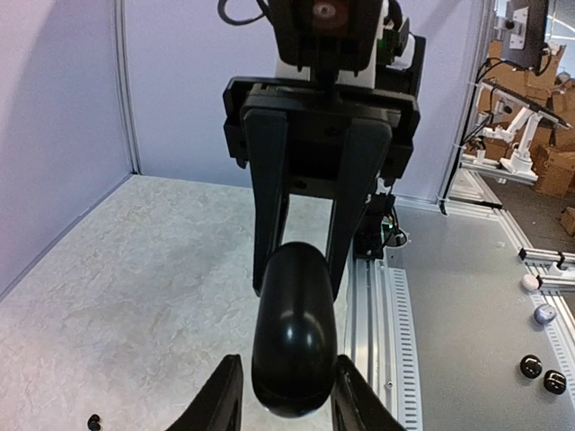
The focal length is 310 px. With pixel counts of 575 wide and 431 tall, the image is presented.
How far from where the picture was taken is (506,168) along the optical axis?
1.126 metres

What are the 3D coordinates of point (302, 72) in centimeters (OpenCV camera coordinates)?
(1.0, -7.6, 15.5)

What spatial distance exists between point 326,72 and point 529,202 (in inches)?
141.77

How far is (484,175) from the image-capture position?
1117mm

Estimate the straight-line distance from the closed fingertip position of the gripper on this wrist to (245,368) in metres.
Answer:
0.389

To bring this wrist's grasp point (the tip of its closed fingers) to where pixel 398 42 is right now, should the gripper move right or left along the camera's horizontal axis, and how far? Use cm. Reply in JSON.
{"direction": "right", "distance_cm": 9.2}

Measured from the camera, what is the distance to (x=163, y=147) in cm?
94.5

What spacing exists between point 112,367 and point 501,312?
744 mm

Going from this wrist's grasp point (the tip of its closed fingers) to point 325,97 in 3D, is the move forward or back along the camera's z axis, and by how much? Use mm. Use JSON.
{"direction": "forward", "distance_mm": 46}

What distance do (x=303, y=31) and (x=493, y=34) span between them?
0.808 meters

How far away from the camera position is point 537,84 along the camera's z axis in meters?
2.421

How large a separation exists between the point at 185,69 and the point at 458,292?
91.0 centimetres

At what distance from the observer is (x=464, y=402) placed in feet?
1.183

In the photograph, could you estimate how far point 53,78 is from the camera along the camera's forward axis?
1.825 ft

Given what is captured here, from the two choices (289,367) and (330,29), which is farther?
(330,29)

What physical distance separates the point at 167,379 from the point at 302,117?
437mm

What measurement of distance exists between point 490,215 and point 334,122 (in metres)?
0.949

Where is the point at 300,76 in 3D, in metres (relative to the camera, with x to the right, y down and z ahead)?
(0.009, -0.073, 0.156)

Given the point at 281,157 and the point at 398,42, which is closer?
the point at 281,157

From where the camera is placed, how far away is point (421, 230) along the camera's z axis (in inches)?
29.60

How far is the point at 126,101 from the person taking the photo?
0.863 m

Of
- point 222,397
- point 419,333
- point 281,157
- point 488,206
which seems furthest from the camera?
point 488,206

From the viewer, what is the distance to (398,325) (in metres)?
0.501

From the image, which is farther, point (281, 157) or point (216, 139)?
point (216, 139)

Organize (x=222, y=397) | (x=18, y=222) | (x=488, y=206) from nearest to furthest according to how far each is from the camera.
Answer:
(x=222, y=397)
(x=18, y=222)
(x=488, y=206)

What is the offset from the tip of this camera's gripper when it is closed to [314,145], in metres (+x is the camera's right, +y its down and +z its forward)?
(0.015, -0.088, 0.066)

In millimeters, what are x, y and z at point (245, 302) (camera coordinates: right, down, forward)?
(-71, 166, 538)
